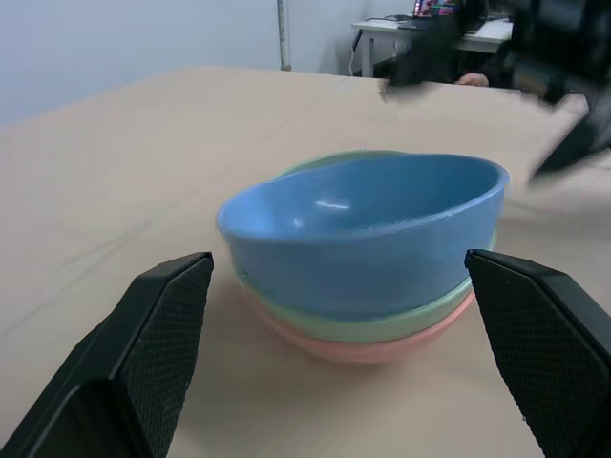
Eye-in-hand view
Quick one: the green bowl at [387, 325] or point [86, 250], which is farther out from the camera?
Point [86, 250] is further away.
In three-dimensional space, how far apart are point [504, 343] and point [440, 301] (m)?
My estimate is 0.072 m.
How far is point [128, 334] from me, looking through this camera (m)?
Somewhere near 0.061 m.
In three-dimensional space, how far apart are the green bowl at [387, 325] and the pink bowl at [363, 350] (m)?
Looks like 0.020 m.
At what distance from the camera does the pink bowl at [363, 350] appear (m)?
It's 0.166 m away.
From this vantage point, how far off is point [440, 301] (m)?
0.155 m or so.
Measure the straight-line distance from point [138, 295] to point [579, 358]. (Unit: m)
The distance is about 0.077 m.
